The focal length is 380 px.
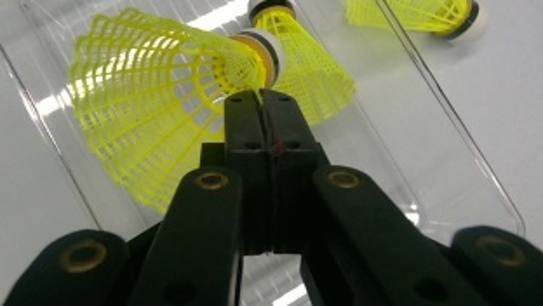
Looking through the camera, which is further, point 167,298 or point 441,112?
point 441,112

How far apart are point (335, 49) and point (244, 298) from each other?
0.161m

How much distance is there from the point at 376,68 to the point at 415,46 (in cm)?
3.1

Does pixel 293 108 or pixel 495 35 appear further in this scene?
pixel 495 35

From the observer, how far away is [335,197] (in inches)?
2.98

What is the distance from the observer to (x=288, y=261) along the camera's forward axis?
0.227 metres

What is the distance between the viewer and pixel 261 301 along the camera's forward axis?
0.729ft

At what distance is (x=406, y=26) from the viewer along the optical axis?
0.770 ft

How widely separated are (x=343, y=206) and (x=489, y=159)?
218mm

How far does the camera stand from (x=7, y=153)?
0.206 metres

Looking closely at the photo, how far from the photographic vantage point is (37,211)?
0.206m

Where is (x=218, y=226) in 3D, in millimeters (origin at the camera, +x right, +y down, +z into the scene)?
(-9, 13, 66)

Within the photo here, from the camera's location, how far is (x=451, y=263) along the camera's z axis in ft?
0.218

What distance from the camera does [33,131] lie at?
0.209m

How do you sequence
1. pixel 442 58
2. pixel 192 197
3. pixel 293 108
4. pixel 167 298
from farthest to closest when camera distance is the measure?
1. pixel 442 58
2. pixel 293 108
3. pixel 192 197
4. pixel 167 298

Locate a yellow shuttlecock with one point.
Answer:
(155, 112)

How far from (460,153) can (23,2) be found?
0.940ft

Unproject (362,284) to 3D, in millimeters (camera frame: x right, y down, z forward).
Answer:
(14, 20, 61)
